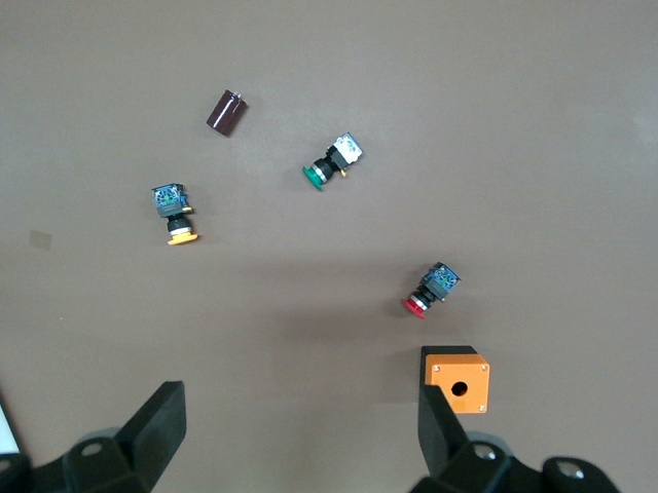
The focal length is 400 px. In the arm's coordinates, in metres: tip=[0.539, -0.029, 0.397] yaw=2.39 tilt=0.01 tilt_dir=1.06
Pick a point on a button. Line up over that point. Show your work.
Button: at (175, 212)
Where the gripper would land: (320, 256)
Offset right in the picture: about -0.190 m
Offset up in the picture: about 0.065 m
Picture right, in the arm's axes = (cos(yaw), sin(yaw)) = (cos(2.39), sin(2.39)) = (-0.731, 0.683)
Picture up, in the arm's axes = (-sin(yaw), cos(yaw)) = (-0.683, -0.731)
Move = offset right * picture right + offset up * picture up = -0.190 * (-0.731, 0.683) + 0.065 * (-0.683, -0.731) = (0.094, -0.177) m
Target = tip + move = (0.539, -0.029) + (0.094, -0.177) = (0.633, -0.206) m
Distance to move = sqrt(0.094^2 + (-0.177)^2) = 0.200 m
Already lined up (within 0.02 m)? 0.200 >= 0.02, so no
